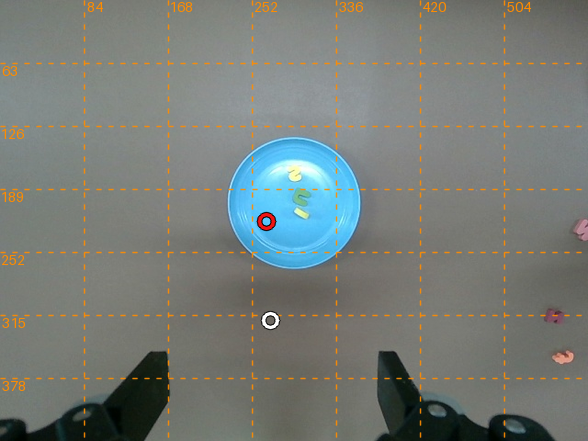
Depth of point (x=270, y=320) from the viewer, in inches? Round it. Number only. 23
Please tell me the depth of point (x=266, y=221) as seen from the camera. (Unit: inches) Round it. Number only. 22
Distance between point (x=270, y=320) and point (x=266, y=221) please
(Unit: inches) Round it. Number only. 7
